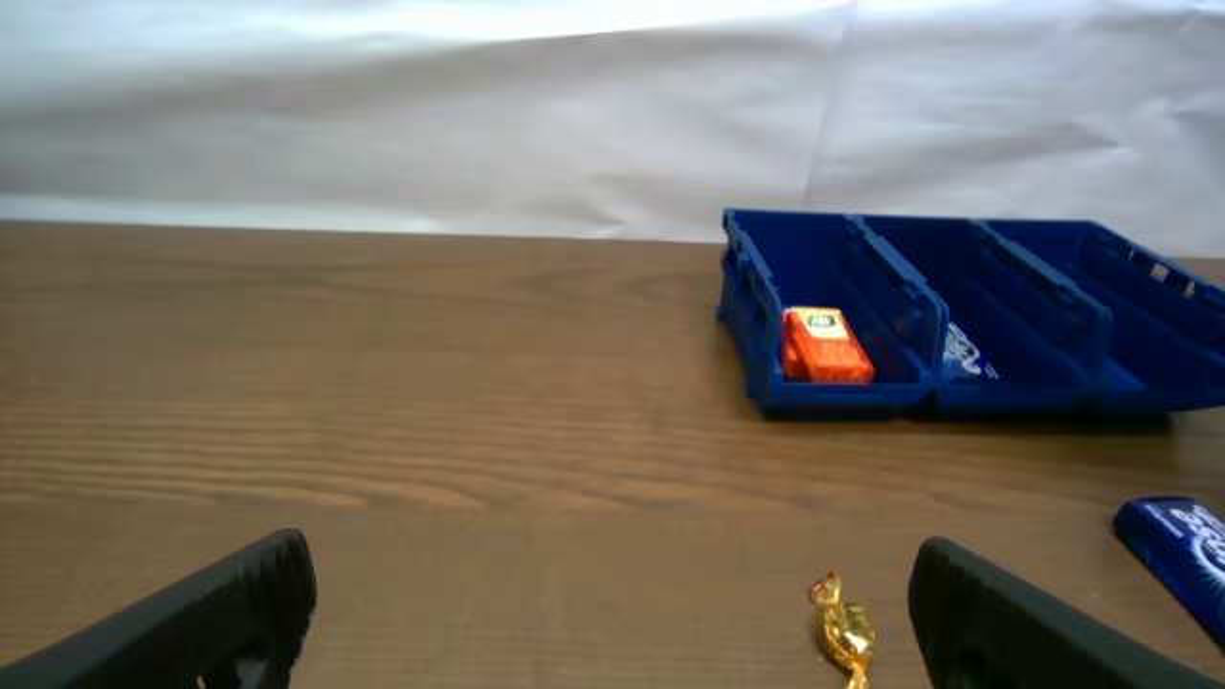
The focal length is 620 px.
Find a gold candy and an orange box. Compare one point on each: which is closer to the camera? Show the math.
Gold candy: pixel (845, 628), depth ≈ 25.6 cm
Orange box: pixel (824, 353), depth ≈ 37.4 cm
Compare the depths: 25.6 < 37.4
Closer: gold candy
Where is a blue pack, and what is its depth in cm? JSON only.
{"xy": [1168, 527], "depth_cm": 29.3}
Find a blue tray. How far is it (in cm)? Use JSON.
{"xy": [1044, 286], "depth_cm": 40.0}
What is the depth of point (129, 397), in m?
0.380
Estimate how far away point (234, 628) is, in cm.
8.2
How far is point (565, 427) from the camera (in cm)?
37.3
